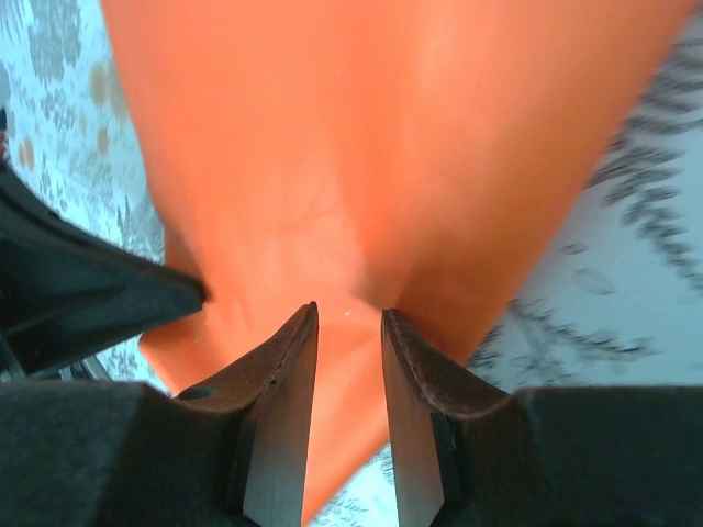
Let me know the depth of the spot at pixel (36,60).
around 0.403 metres
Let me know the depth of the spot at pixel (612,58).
around 0.095 metres
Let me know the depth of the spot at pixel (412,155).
around 0.128 metres
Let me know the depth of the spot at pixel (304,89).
around 0.154 metres
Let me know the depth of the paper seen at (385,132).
around 0.134 metres
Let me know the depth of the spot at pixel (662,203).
around 0.094 metres
